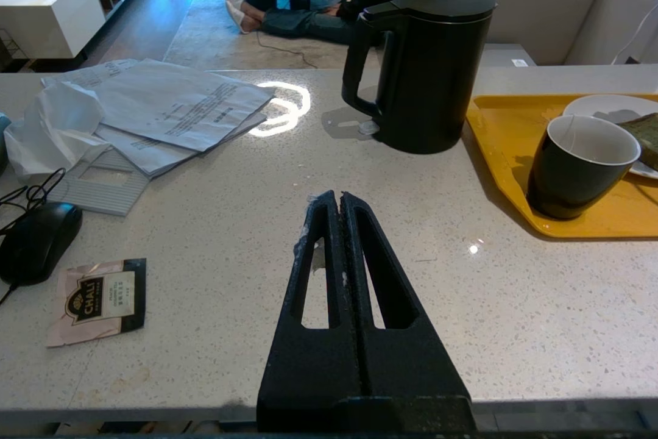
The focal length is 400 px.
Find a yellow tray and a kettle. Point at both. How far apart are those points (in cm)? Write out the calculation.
Yellow tray: pixel (643, 211), depth ≈ 48.0 cm
Kettle: pixel (435, 29), depth ≈ 44.9 cm
Offset in the image plane ≈ 33.9 cm
Depth offset = 48.0 - 44.9 = 3.1 cm
Straight-line distance = √(offset in the image plane² + depth offset²) = √(33.9² + 3.1²) = 34.0 cm
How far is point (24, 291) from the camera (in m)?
0.420
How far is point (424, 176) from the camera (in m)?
0.533
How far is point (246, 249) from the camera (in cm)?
45.1
